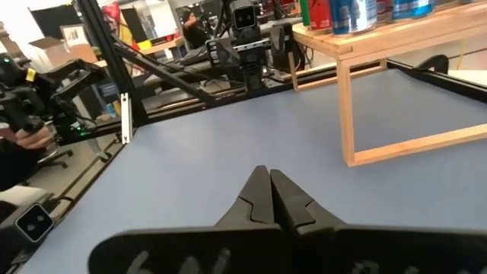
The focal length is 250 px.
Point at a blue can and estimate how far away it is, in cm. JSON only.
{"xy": [354, 12], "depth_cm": 29.0}
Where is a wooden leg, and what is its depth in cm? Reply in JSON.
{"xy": [342, 69], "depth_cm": 28.3}
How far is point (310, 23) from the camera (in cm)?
38.9
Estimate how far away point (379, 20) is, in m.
0.325
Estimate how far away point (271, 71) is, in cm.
75.9
